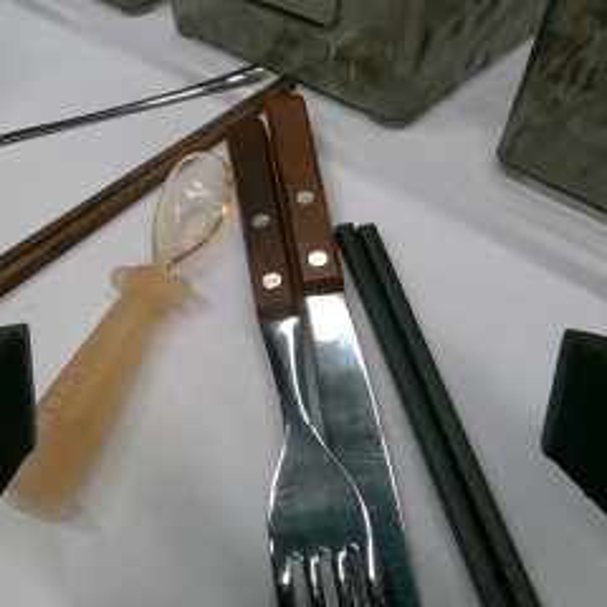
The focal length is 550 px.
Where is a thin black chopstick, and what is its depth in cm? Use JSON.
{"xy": [486, 550], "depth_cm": 12.1}
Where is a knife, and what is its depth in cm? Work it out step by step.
Pixel: (345, 395)
Endpoints: (315, 358), (359, 348)
Size in the image = √((359 - 315)² + (358 - 348)²) = 45 px
Physical size ≈ 1.3 cm
Depth = focal length × physical size / size in the image = 550 × 1.3 / 45 = 15.9 cm
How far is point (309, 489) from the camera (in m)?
0.134
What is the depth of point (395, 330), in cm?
15.8
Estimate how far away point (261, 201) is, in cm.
18.9
